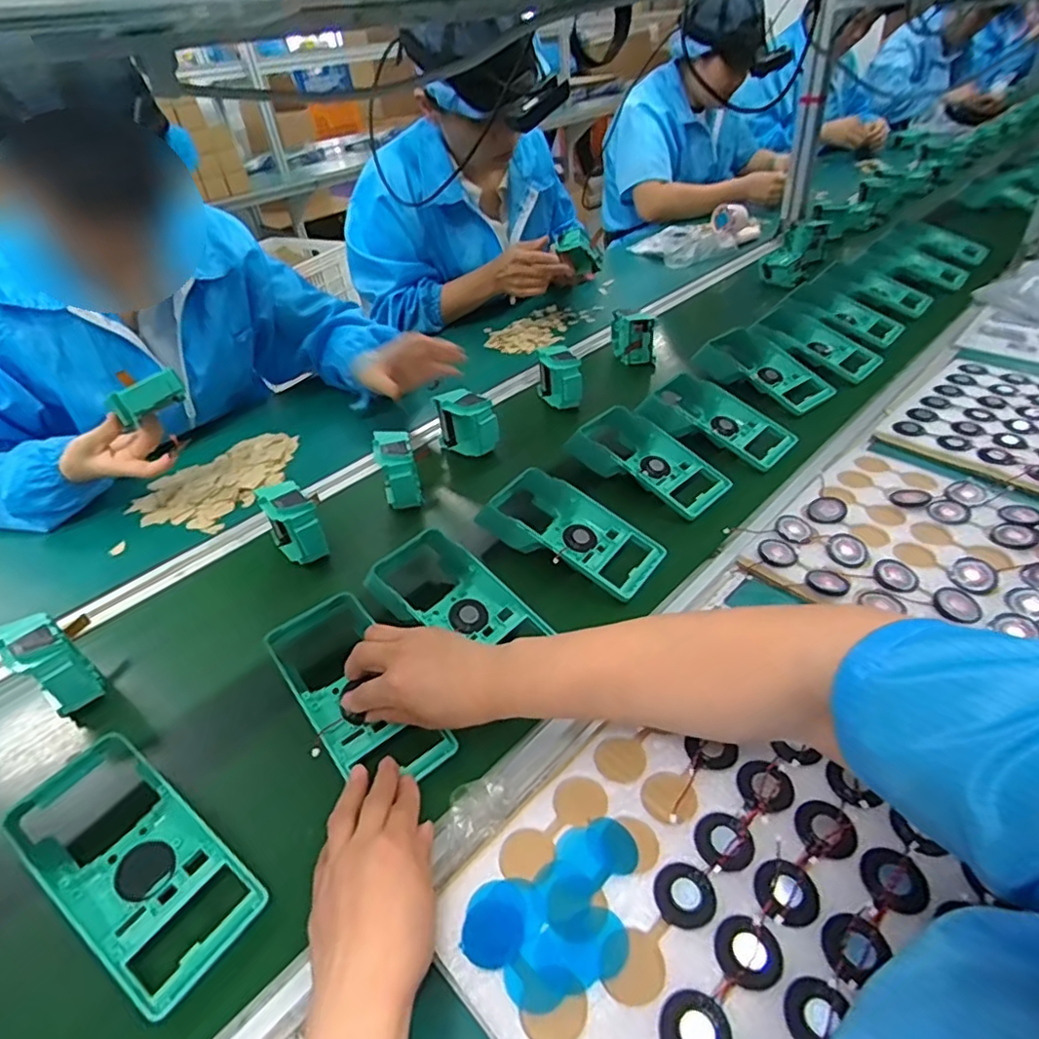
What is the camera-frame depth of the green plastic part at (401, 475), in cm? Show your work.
Opposite edges: (388, 431), (406, 510)
True span parallel to the image plane ≈ 9.3 cm
Span in pixels = √((406 - 388)² + (510 - 431)²) = 81 px
Focal length ≈ 600 px
Depth = focal length · true span / span in pixels = 600 · 9.3 / 81 = 68.9 cm
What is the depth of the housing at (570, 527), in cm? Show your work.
Opposite edges: (499, 491), (644, 584)
True span parallel to the image plane ≈ 17.6 cm
Span in pixels = √((644 - 499)² + (584 - 491)²) = 172 px
Depth = focal length · true span / span in pixels = 600 · 17.6 / 172 = 61.4 cm
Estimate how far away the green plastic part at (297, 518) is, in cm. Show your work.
Opposite edges: (278, 484), (312, 564)
True span parallel to the image plane ≈ 9.1 cm
Span in pixels = √((312 - 278)² + (564 - 484)²) = 87 px
Depth = focal length · true span / span in pixels = 600 · 9.1 / 87 = 62.8 cm
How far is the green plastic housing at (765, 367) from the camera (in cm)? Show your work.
Opposite edges: (707, 343), (831, 397)
True span parallel to the image plane ≈ 18.8 cm
Span in pixels = √((831 - 707)² + (397 - 343)²) = 135 px
Depth = focal length · true span / span in pixels = 600 · 18.8 / 135 = 83.6 cm
